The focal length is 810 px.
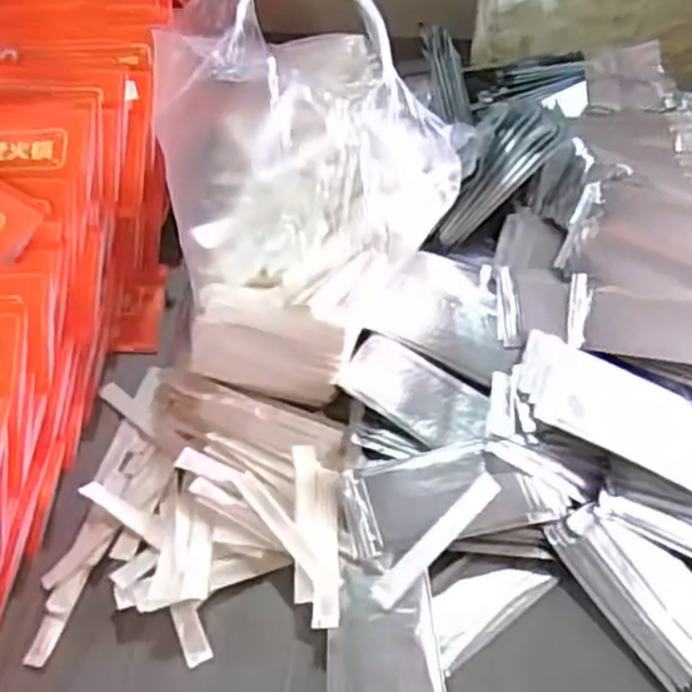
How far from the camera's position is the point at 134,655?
1.407 ft

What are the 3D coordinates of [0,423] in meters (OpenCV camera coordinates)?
(-0.183, 0.041, 0.426)

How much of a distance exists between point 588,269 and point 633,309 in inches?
1.52

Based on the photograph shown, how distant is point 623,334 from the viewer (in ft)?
1.741

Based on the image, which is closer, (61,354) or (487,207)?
(61,354)

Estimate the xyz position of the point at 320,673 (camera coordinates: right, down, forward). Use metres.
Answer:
(-0.013, 0.169, 0.424)

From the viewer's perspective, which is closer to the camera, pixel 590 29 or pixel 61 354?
pixel 61 354

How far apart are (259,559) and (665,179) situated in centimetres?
36.5

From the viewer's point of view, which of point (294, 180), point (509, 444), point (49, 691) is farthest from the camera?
point (294, 180)

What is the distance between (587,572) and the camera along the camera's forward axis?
1.481ft

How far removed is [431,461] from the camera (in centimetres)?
47.6

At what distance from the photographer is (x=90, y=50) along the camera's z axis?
21.59 inches

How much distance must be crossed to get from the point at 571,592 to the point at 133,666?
0.239 meters

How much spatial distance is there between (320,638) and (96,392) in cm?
22.2

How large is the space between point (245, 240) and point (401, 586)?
0.749 ft

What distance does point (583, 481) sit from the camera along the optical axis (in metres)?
0.479

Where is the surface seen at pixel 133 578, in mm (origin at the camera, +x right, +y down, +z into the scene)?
(-115, 125, 438)

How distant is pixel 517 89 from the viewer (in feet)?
2.244

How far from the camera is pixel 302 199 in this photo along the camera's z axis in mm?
534

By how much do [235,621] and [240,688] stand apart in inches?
1.41

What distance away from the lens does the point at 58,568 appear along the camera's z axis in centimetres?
46.0

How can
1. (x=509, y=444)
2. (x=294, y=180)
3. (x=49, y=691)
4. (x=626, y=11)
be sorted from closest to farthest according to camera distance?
(x=49, y=691) → (x=509, y=444) → (x=294, y=180) → (x=626, y=11)

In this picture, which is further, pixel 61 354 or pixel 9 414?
pixel 61 354
